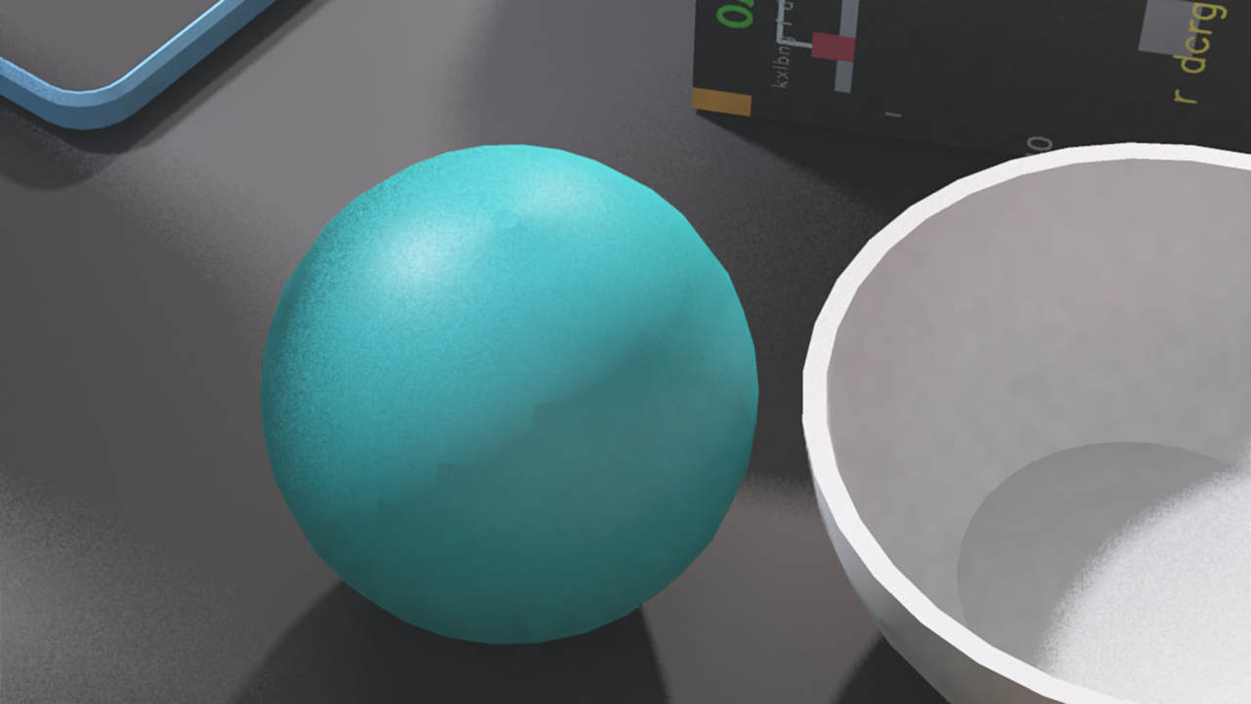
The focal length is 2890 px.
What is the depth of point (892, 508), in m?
0.400
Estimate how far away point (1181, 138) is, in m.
0.458
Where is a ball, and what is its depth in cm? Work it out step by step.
Pixel: (508, 394)
Edges: (393, 614), (621, 174)
Size in the image = sqrt((621 - 393)^2 + (614 - 174)^2) = 496 px
Real size: about 6.5 cm
Distance from the camera = focal length * real size / size in the image = 2890 * 6.5 / 496 = 37.9 cm
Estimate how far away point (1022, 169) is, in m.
0.406
